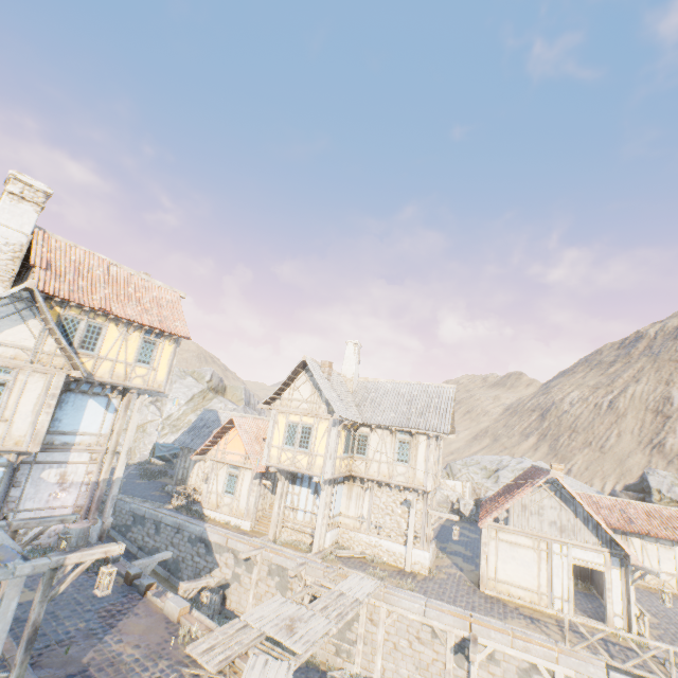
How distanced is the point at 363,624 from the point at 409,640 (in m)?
1.93

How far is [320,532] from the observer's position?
17.6m

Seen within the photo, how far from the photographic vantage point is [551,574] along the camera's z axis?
15.4 m

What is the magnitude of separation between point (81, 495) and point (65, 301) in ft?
27.8

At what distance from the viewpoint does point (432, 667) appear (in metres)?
13.3

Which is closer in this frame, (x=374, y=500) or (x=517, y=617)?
(x=517, y=617)

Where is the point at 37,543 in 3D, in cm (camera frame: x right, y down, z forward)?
(-1199, 815, 1348)

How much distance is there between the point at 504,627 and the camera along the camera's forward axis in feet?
42.4

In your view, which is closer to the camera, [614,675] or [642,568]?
[614,675]

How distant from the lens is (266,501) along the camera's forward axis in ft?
70.0

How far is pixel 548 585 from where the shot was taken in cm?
1537

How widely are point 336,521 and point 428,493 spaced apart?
5.57 metres

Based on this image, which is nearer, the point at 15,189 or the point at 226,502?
the point at 15,189

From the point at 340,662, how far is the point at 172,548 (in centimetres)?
1091

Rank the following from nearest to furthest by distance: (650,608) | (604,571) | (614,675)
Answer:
(614,675) < (604,571) < (650,608)

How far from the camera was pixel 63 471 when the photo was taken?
14.4m

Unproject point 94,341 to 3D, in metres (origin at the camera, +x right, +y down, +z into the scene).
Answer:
(-10.75, 0.12, 14.93)

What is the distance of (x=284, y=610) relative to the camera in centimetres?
1157

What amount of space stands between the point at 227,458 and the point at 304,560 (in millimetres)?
8282

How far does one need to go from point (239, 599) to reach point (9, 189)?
21.3 m

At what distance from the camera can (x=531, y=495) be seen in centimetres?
1648

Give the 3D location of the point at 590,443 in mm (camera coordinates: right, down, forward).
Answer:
(42444, 17603, 57188)

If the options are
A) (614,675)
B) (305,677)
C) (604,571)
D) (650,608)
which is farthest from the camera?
(650,608)
